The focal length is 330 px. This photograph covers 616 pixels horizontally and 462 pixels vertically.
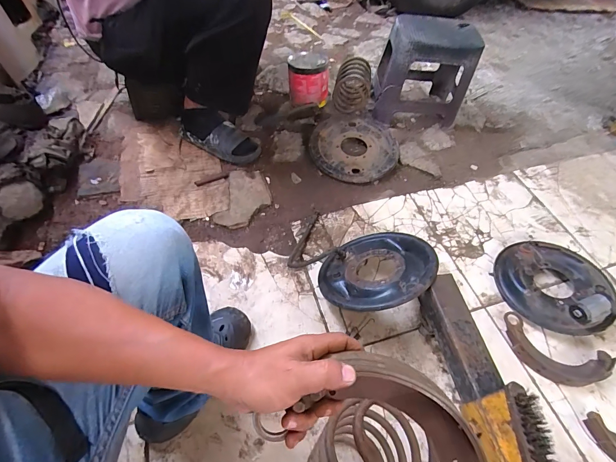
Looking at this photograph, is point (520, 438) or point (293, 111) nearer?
point (520, 438)

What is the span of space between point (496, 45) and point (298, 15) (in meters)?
1.030

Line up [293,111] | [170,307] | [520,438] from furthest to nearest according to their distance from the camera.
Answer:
[293,111] → [520,438] → [170,307]

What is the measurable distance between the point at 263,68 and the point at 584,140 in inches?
51.65

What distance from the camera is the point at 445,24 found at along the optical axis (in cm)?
101.2

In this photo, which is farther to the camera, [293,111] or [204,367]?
[293,111]

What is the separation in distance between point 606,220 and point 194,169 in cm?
128.9

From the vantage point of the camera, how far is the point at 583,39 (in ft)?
5.762

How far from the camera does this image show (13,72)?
102.6cm

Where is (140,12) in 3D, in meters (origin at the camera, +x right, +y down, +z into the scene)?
(-0.396, -0.519, 0.772)

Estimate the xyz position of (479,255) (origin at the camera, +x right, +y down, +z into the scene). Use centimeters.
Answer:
(48.2, 6.9, 91.5)

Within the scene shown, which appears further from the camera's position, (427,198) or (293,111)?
(293,111)

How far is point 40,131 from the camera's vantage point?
36.97 inches

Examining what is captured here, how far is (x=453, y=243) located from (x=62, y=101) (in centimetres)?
136.2

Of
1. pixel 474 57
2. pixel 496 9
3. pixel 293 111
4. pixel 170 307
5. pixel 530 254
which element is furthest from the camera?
pixel 496 9

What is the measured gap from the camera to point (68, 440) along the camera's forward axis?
0.990 ft

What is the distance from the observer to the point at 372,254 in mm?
822

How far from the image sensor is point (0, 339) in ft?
0.846

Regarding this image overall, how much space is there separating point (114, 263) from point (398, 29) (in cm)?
108.1

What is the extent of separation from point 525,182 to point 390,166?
0.455 m

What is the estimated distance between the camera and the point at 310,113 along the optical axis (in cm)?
124.0

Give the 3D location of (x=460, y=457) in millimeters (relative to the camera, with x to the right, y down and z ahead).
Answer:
(145, 216, 310)

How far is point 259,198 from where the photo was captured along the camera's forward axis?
3.218 feet
